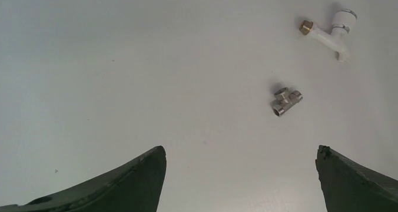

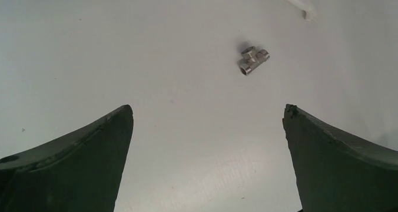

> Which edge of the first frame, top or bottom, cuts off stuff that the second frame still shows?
bottom
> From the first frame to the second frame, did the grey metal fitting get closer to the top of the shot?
yes
